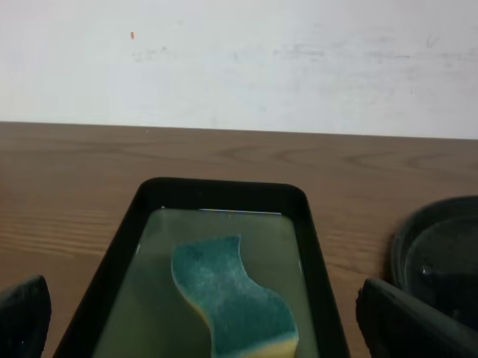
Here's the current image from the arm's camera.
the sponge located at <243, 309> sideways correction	Right: 1.2 inches
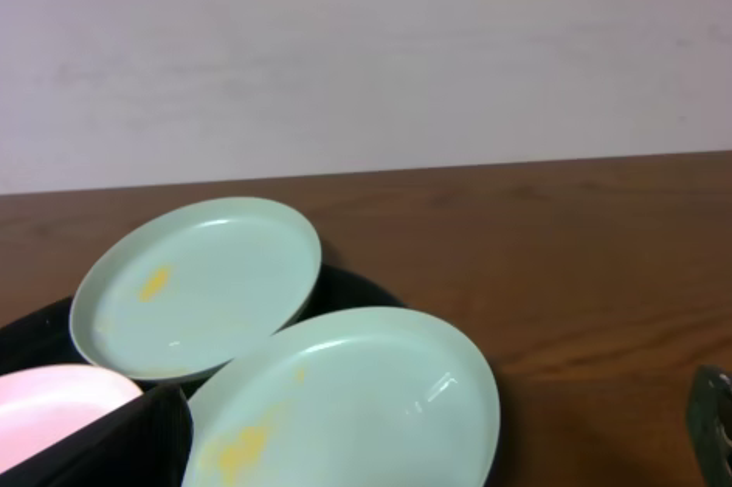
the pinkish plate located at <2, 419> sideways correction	Left: 10.1 inches
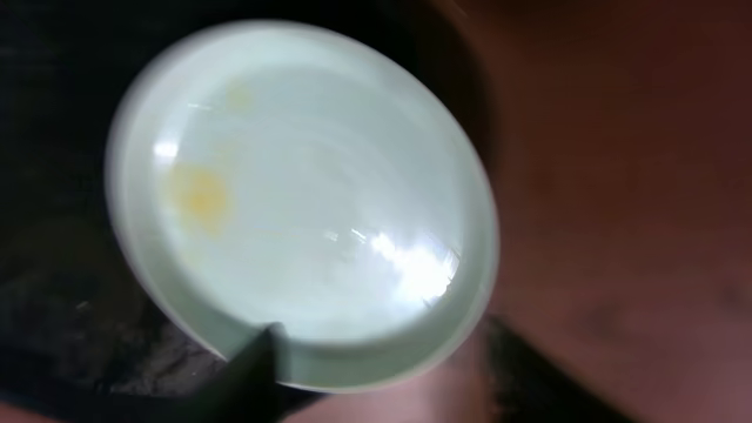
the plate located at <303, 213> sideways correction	Left: 1.4 inches
